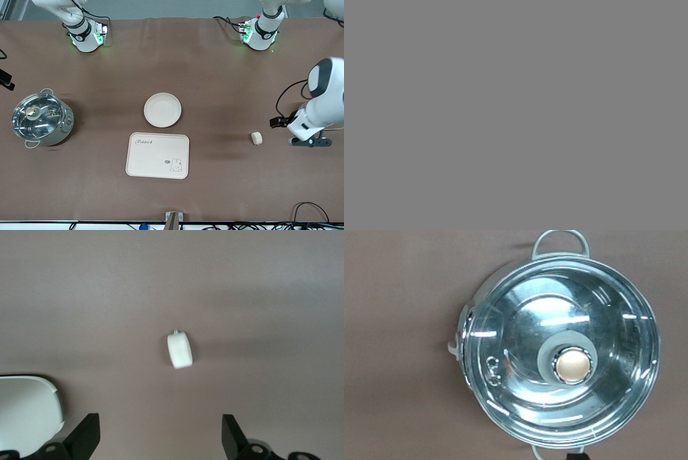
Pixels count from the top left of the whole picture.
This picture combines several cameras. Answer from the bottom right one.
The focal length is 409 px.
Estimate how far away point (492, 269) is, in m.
0.625
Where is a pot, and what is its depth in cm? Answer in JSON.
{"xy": [562, 365], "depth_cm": 45.7}
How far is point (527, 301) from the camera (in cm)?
58.7
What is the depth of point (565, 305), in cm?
59.4
